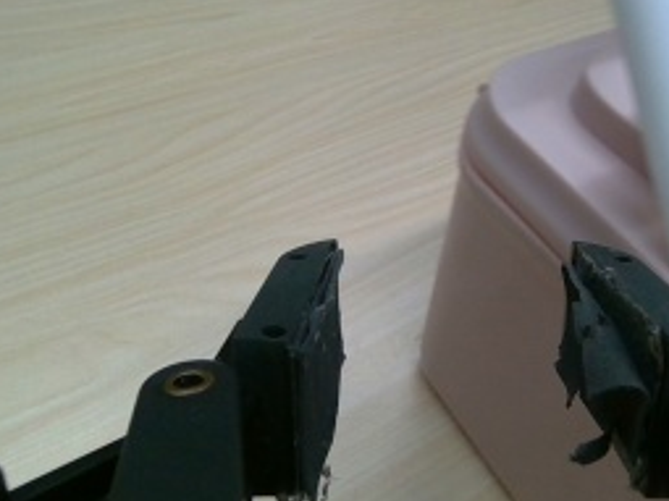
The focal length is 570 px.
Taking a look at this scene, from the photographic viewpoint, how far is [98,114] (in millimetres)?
364

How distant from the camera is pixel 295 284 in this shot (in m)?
0.091

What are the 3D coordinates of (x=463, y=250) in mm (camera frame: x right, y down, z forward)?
(41, 0, 179)

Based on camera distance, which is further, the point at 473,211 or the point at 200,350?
the point at 200,350

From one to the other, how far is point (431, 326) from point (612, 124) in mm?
112

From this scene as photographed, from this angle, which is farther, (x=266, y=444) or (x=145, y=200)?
(x=145, y=200)

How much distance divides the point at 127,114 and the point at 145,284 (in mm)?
133

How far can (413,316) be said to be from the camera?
10.79 inches

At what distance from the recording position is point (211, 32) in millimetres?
428

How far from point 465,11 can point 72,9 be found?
11.79 inches

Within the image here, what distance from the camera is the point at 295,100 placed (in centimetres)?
37.9

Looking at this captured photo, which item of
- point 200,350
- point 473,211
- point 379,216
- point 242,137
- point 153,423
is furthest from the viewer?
point 242,137

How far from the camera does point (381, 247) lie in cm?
30.1

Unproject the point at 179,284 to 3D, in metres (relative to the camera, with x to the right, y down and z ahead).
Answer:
(-0.073, 0.017, 0.284)

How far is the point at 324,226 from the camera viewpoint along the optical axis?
1.015 ft

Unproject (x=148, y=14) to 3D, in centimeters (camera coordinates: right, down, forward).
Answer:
(-13.5, -17.3, 44.0)

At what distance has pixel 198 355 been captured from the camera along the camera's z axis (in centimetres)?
26.0

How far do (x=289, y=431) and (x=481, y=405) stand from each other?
0.486 ft

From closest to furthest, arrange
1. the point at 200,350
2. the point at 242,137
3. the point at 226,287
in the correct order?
the point at 200,350
the point at 226,287
the point at 242,137

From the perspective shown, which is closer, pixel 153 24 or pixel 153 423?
pixel 153 423

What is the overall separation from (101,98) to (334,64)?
15.3cm

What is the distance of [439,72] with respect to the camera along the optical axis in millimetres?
408
